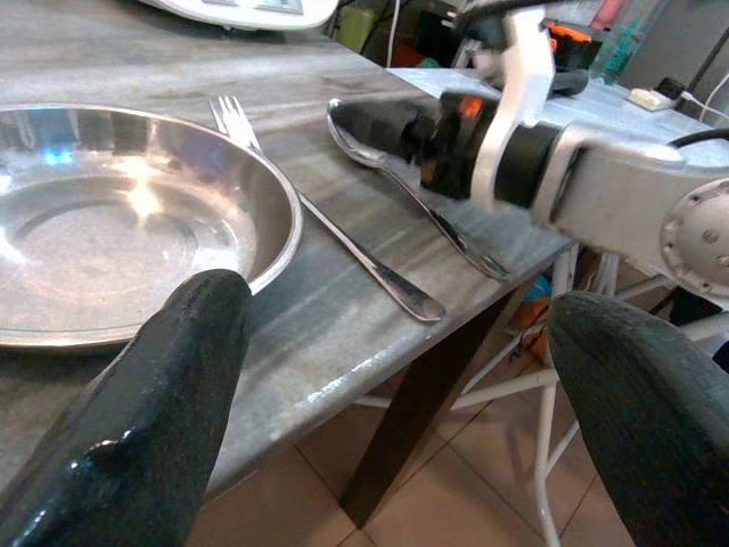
point (426,465) distance to camera (millimetres):
907
point (38,309) depth (millimetres):
168
d(point (637,245), point (493,434)) (millimetres):
871
